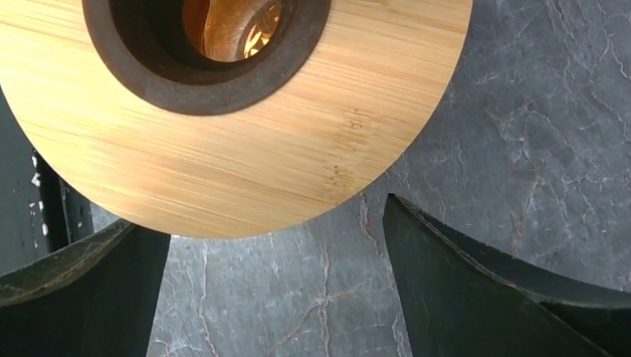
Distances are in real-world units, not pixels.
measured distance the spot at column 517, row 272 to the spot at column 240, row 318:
19.8 centimeters
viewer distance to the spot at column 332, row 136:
9.7 centimeters
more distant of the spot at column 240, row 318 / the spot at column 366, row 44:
the spot at column 240, row 318
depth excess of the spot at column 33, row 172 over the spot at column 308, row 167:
16.2 centimeters
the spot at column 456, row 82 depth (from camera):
22.8 centimeters
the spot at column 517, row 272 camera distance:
8.9 centimeters
